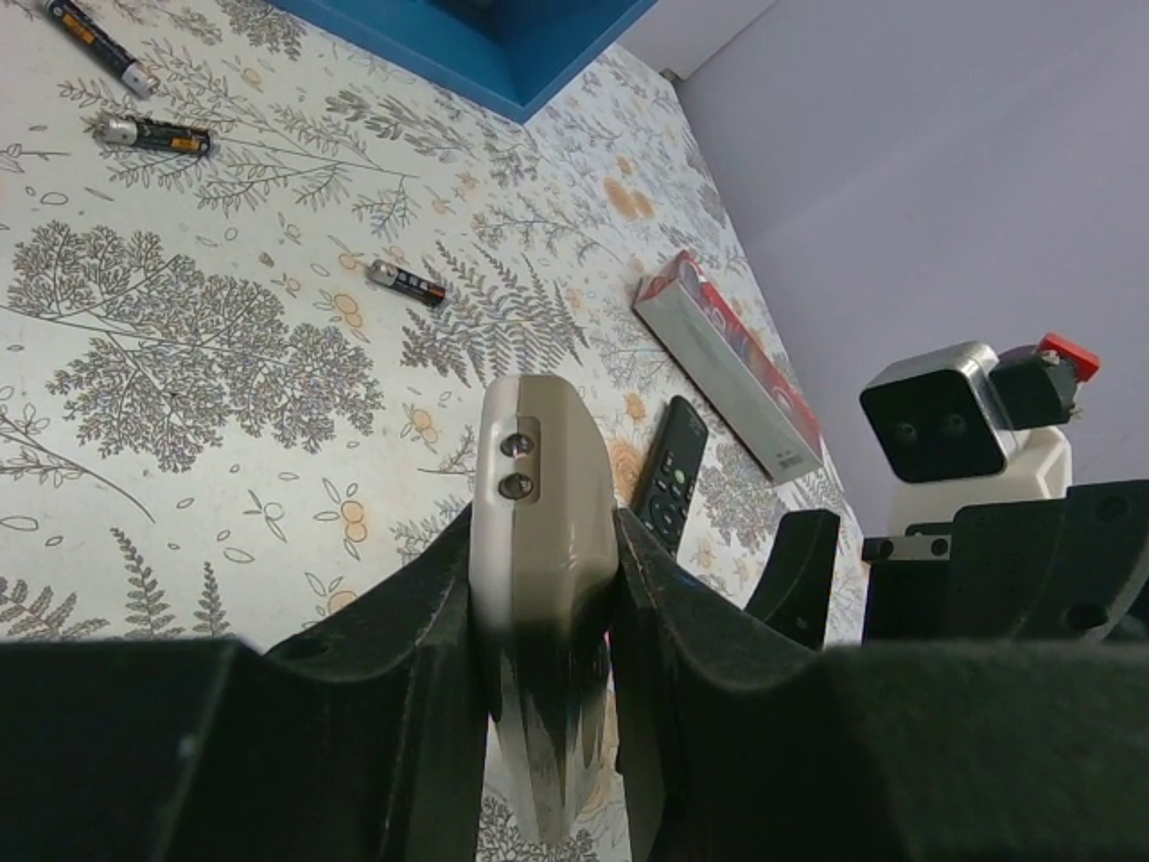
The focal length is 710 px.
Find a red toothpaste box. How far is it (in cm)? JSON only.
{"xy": [679, 304], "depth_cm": 49.4}
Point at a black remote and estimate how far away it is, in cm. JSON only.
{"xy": [665, 492], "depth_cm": 41.6}
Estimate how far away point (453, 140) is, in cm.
42.1
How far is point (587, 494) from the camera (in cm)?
10.5
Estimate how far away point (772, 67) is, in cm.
79.5
